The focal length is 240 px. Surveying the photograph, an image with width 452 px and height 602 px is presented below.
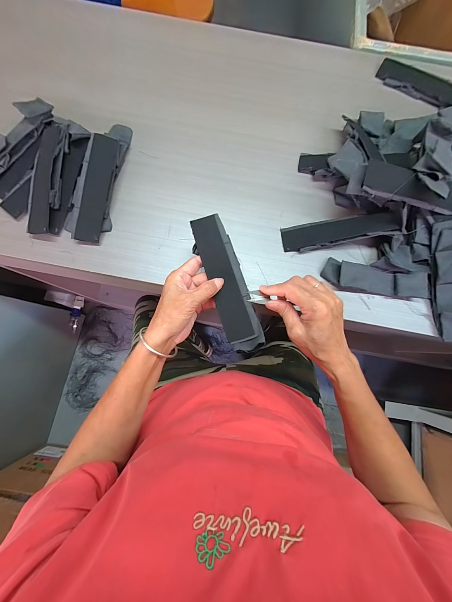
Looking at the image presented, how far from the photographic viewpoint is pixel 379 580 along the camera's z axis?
167 mm

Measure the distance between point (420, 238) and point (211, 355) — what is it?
88.1cm

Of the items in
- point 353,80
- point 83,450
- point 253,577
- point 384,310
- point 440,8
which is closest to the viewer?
point 253,577

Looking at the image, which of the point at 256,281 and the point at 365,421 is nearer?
the point at 365,421

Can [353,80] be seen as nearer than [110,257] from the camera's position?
No

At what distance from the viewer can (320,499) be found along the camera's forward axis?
0.21m

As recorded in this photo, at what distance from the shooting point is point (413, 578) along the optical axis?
0.17 meters

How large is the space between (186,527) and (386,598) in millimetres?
142

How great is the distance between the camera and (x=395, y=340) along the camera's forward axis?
90.7 centimetres

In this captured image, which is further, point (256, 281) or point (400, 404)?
point (400, 404)

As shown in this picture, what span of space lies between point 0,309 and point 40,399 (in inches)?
16.26

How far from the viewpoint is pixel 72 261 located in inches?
16.51

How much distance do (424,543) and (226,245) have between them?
14.20 inches

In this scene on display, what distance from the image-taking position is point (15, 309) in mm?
771

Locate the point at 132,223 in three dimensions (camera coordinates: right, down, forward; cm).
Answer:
(-17.0, -14.2, 43.2)

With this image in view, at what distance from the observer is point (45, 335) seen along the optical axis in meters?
0.91

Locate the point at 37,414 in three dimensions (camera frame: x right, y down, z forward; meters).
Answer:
(-0.733, 0.442, 0.918)

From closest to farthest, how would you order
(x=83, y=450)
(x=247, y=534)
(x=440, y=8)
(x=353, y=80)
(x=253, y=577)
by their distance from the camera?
(x=253, y=577), (x=247, y=534), (x=83, y=450), (x=353, y=80), (x=440, y=8)

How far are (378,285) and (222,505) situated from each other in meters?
0.39

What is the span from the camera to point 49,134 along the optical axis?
39.3 centimetres

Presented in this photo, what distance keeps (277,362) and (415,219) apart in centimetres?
36.0

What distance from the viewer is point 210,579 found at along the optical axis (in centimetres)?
15.9

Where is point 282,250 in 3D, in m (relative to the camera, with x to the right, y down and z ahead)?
(0.103, -0.093, 0.430)
